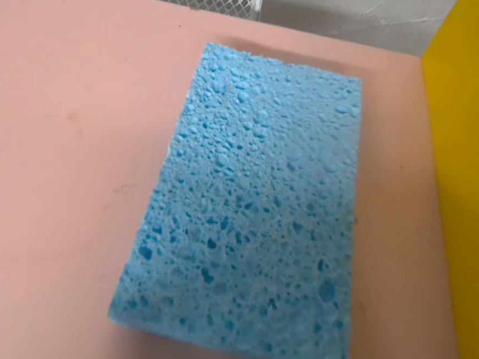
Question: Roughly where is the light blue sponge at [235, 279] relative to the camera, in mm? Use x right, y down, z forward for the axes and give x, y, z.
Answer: (1, 33, 122)

